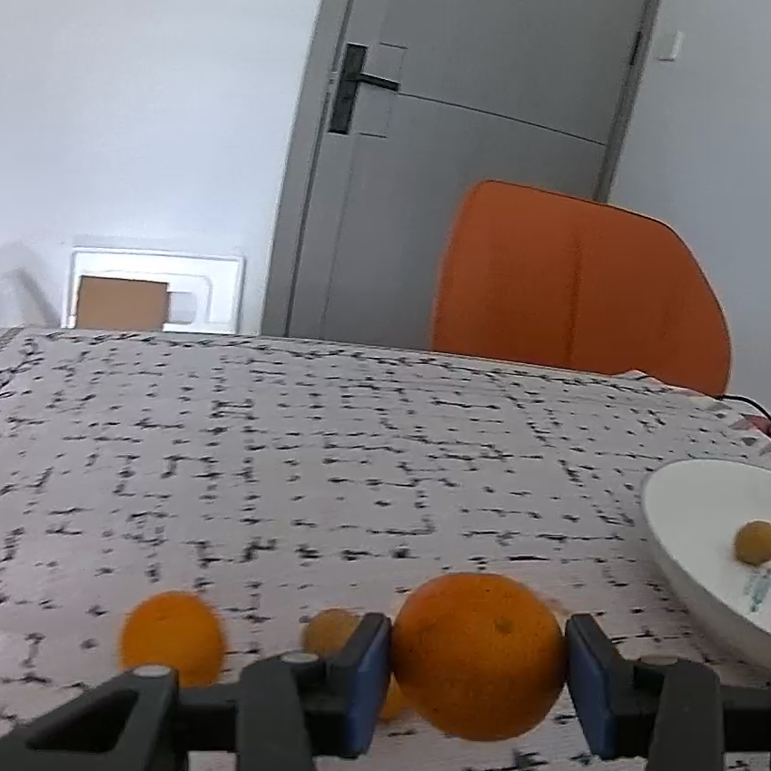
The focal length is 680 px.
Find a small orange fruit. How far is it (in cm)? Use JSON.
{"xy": [480, 658], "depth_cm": 12.8}
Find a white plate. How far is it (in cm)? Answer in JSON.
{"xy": [697, 503], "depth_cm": 38.6}
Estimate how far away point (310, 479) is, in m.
0.345
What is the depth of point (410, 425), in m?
0.439
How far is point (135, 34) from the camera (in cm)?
121.9
